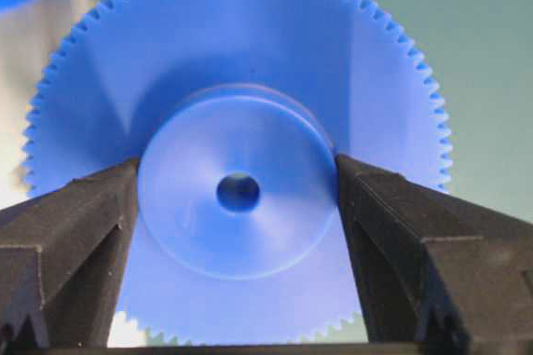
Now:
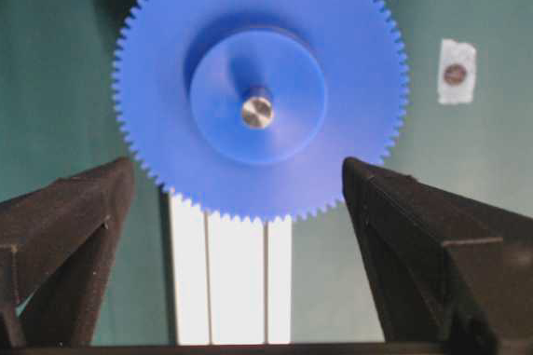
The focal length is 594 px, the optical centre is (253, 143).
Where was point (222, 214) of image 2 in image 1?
hidden
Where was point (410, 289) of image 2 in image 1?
on the gripper
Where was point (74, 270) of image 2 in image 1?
on the gripper
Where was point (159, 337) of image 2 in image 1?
out of view
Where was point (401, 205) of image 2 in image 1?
on the gripper
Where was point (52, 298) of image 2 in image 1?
on the gripper
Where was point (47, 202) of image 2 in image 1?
on the gripper
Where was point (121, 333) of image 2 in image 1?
out of view
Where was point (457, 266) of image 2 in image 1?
on the gripper
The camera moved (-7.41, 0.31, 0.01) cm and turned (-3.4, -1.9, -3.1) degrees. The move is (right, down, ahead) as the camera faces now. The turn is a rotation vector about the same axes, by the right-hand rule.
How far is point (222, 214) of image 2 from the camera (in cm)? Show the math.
Same point in image 1: hidden, so can't triangulate
Depth by eye: about 26.5 cm
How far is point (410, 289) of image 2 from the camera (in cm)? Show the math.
Same point in image 1: it moves with the camera, so can't triangulate
Depth by eye: about 13.2 cm
